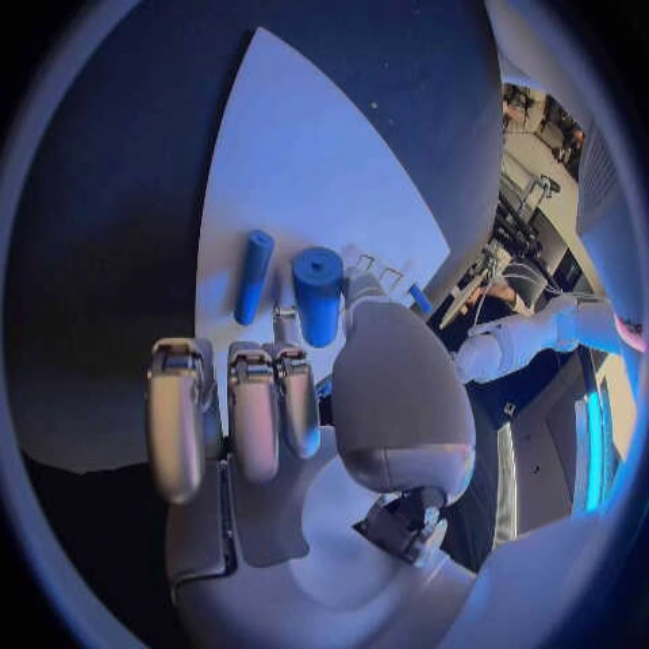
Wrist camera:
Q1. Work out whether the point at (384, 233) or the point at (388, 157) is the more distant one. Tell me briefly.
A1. Looks like the point at (384, 233).

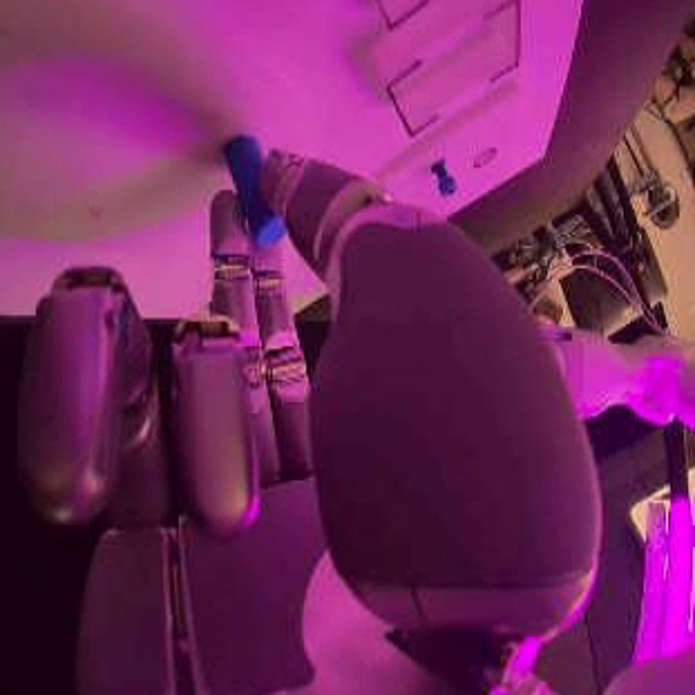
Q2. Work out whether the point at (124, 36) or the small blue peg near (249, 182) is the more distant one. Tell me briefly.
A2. Looks like the small blue peg near (249, 182).

